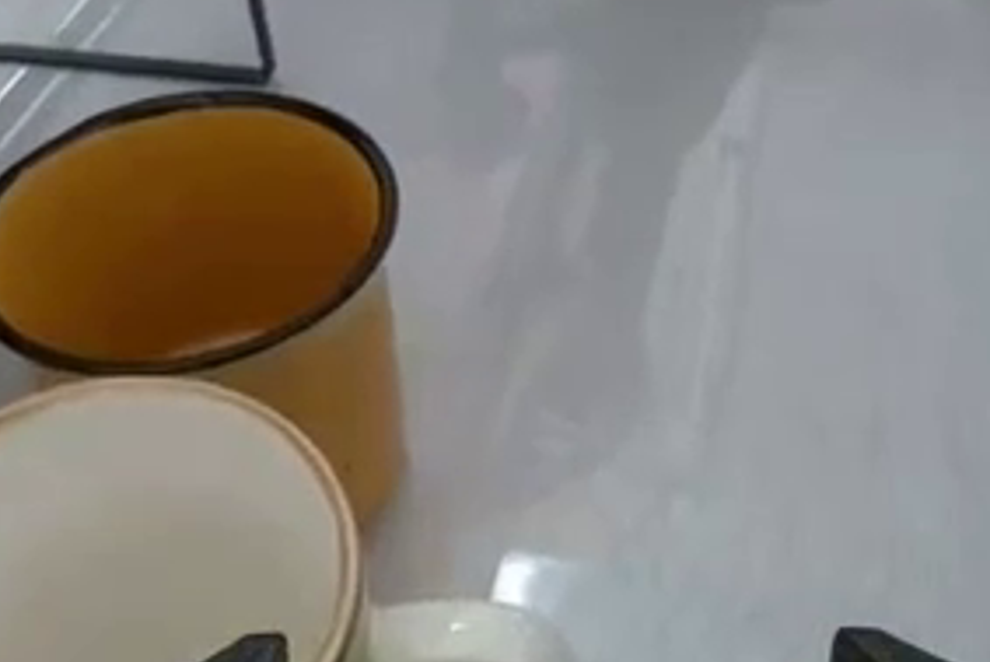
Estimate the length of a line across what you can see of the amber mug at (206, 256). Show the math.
True span ≈ 11.4 cm
Edges: (8, 172), (392, 335)
Span in the image = √((392 − 8)² + (335 − 172)²) = 417 px
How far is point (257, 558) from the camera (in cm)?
19.7
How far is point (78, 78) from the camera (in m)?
0.52
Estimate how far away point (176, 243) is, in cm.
34.6
